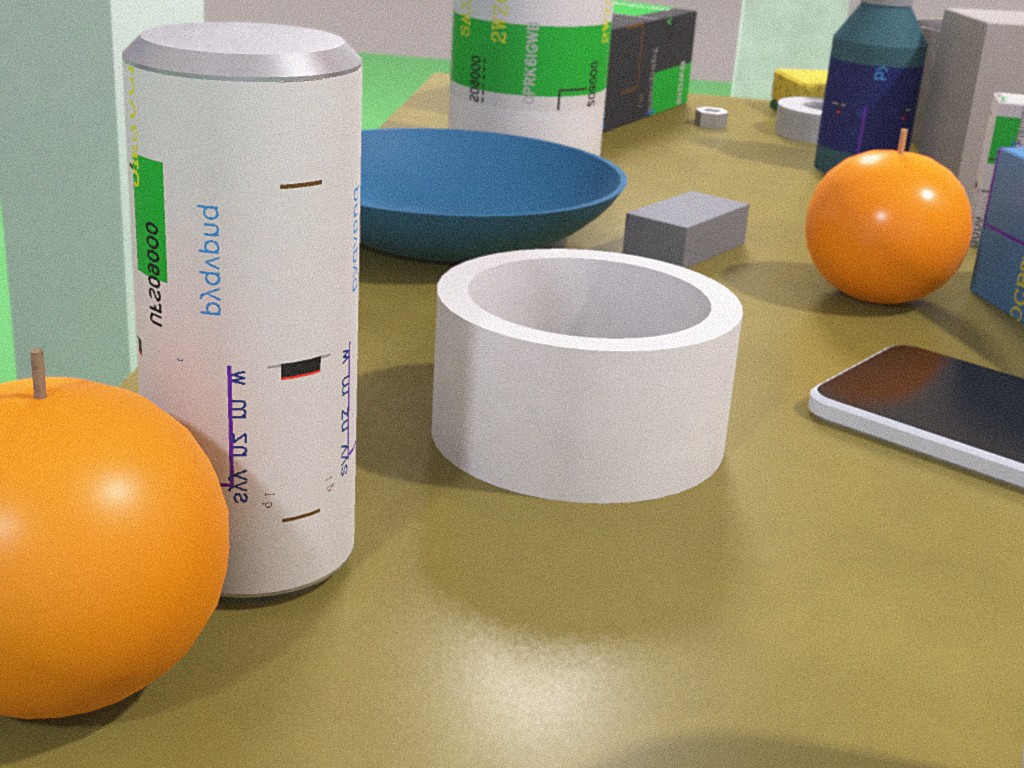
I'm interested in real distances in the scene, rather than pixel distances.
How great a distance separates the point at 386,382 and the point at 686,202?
0.230m

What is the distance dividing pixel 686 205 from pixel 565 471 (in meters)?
0.276

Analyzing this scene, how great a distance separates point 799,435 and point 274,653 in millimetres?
206

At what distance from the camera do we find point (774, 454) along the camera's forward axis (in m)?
0.431

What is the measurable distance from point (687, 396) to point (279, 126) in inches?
6.13

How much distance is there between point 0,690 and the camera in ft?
0.851

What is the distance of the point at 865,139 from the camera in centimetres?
77.9

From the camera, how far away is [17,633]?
0.829 feet

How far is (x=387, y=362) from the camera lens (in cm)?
48.3

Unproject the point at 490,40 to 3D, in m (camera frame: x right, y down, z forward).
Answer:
(-0.011, -0.182, 0.710)

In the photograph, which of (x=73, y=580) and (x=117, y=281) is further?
(x=117, y=281)

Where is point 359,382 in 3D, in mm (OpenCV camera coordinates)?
(-53, -1, 464)

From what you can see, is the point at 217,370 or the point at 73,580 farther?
the point at 217,370

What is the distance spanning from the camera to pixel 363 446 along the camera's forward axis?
0.418 metres

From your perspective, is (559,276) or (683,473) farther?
(559,276)

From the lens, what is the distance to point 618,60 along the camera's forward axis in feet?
2.815

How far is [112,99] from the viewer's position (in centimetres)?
164.7
